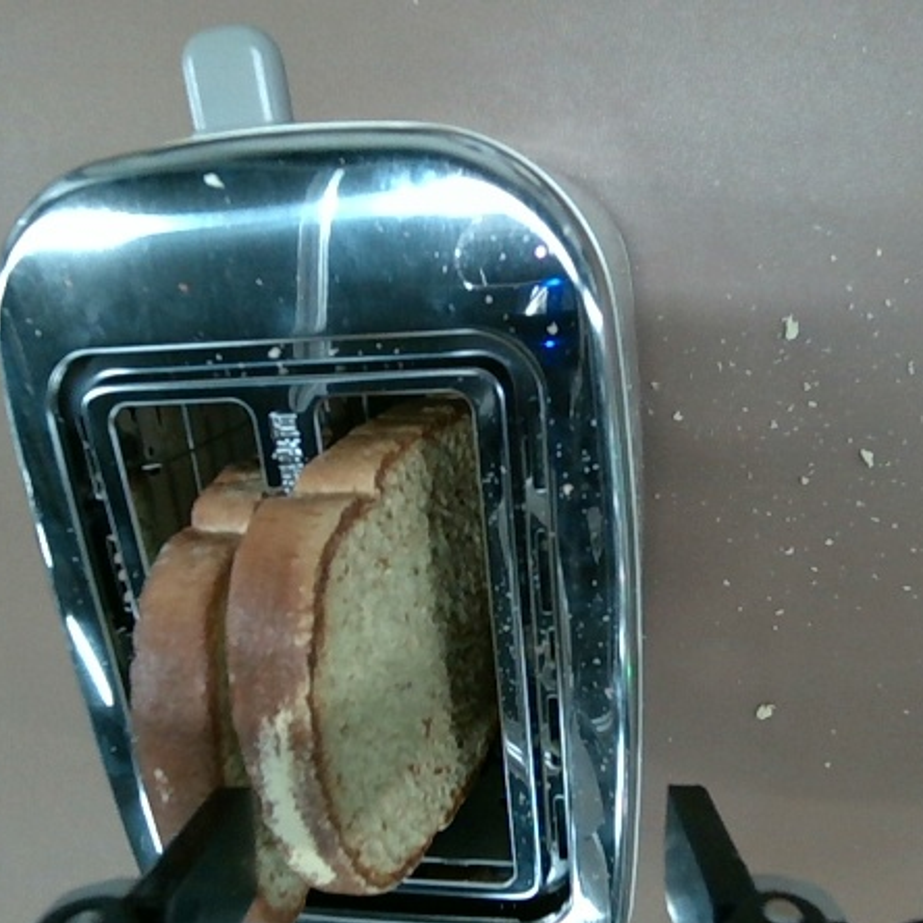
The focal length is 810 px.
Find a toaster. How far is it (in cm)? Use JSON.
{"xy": [221, 296], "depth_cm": 17.4}
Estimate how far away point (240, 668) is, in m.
0.15
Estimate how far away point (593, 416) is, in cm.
17.3
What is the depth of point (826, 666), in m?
0.38
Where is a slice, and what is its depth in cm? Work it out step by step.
Position in the image: (360, 622)
Edges: (342, 442), (379, 890)
Size in pixels = sqrt((379 - 342)^2 + (890 - 442)^2) = 450 px
Actual size: about 10.1 cm
Distance = focal length * actual size / size in pixels = 810 * 10.1 / 450 = 18.2 cm
